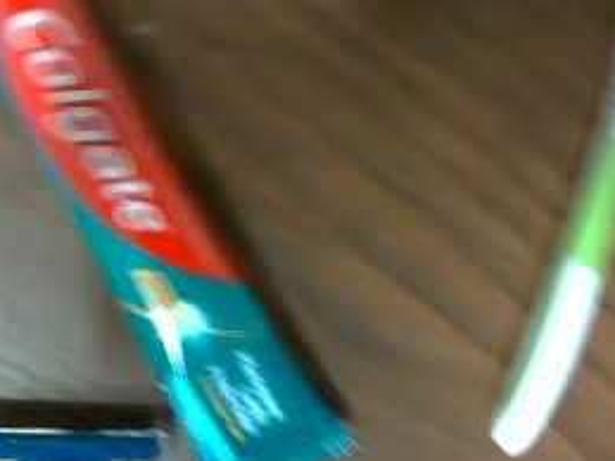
1. please estimate depth for the point at <138, 336>
Options: 60 centimeters | 39 centimeters | 17 centimeters | 26 centimeters
17 centimeters
2. the depth at the point at <60, 141>?
Options: 15 centimeters | 30 centimeters
15 centimeters
3. Any idea how far the point at <17, 41> is from the point at <60, 141>? No need to be exact.
2 centimeters.
4. I'm trying to figure out how much farther back the point at <445, 255> is than the point at <17, 41>. Any idea?
Options: 9 centimeters | 4 centimeters | 2 centimeters | 1 centimeter
4 centimeters
5. how far away is the point at <39, 67> from the camera in this shot
Options: 23 centimeters | 10 centimeters | 15 centimeters
15 centimeters
6. Please tell me the depth of the point at <93, 15> as seen from the camera.
Options: 17 centimeters | 25 centimeters | 8 centimeters | 12 centimeters
17 centimeters
7. Compute the depth of the point at <300, 412> in camera coordinates.
Options: 34 centimeters | 9 centimeters | 18 centimeters | 67 centimeters
18 centimeters
8. How far apart are the point at <93, 15> and the point at <445, 255> in real space, point to point?
Options: 5 centimeters | 3 centimeters | 10 centimeters
10 centimeters
